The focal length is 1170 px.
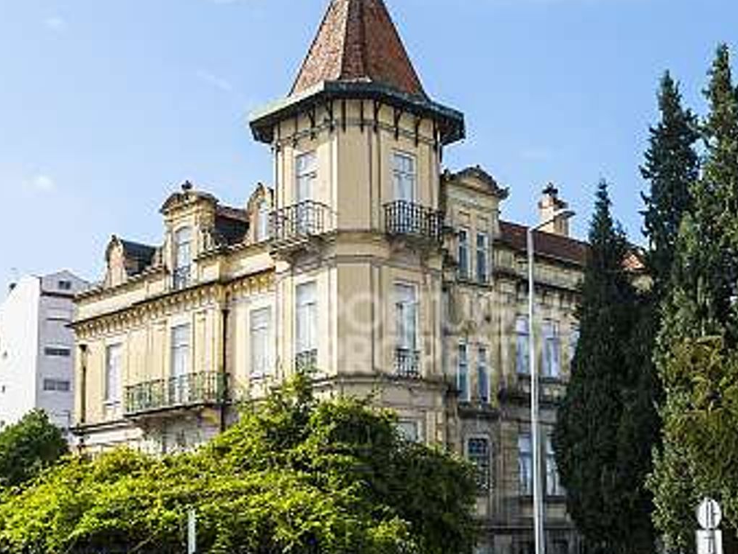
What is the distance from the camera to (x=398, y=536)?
22078 millimetres

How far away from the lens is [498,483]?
39.7 meters

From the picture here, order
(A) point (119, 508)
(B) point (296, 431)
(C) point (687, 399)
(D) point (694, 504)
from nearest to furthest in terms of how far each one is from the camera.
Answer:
(C) point (687, 399)
(A) point (119, 508)
(B) point (296, 431)
(D) point (694, 504)

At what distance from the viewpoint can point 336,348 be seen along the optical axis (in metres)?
34.0

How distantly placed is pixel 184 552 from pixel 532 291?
322 inches

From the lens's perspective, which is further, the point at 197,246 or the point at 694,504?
the point at 197,246

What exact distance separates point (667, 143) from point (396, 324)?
1082 centimetres

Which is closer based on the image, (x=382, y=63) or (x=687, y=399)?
(x=687, y=399)

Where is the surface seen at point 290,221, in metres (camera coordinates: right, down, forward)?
(-2.38, -1.66, 35.73)

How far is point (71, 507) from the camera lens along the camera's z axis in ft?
73.4

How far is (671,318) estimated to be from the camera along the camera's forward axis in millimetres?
33343

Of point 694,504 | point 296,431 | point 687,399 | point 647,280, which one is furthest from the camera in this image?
point 647,280

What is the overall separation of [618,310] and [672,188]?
427 centimetres

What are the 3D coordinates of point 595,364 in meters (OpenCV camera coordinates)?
(7.00, 2.71, 35.76)

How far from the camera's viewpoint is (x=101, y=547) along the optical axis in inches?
860

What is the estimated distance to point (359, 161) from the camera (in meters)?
34.9

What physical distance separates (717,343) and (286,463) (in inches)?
682

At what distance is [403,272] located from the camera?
3504 centimetres

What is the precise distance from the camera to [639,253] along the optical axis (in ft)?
122

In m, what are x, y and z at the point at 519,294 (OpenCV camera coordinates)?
(5.49, 0.65, 42.49)

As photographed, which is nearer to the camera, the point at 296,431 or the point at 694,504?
the point at 296,431

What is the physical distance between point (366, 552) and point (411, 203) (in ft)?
52.2

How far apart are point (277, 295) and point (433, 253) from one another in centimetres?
497
